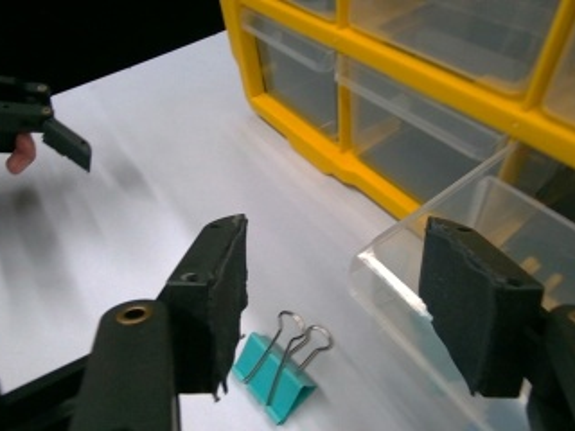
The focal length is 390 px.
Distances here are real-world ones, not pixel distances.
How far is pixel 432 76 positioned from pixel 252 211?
168mm

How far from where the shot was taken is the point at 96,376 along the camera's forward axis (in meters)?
0.053

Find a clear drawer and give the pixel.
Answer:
[545,261]

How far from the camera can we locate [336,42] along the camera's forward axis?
0.779 feet

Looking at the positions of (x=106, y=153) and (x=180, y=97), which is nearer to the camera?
(x=106, y=153)

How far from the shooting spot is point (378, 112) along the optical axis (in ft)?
0.818

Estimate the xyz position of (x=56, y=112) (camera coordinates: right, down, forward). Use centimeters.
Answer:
(-26.2, -11.7, 44.6)

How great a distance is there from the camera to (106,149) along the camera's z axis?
38.7 centimetres

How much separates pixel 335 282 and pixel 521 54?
16.3 cm

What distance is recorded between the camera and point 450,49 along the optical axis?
18.1 centimetres

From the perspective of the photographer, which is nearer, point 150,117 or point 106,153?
point 106,153

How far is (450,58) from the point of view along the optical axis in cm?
18.3

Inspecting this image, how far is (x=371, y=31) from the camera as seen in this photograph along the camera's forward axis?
217 millimetres

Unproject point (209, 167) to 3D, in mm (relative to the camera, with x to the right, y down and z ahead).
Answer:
(-70, -43, 352)

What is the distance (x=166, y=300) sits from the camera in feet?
0.231

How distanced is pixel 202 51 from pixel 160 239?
31.5 cm

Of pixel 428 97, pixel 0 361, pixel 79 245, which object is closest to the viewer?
pixel 428 97

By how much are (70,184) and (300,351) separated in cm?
26.5
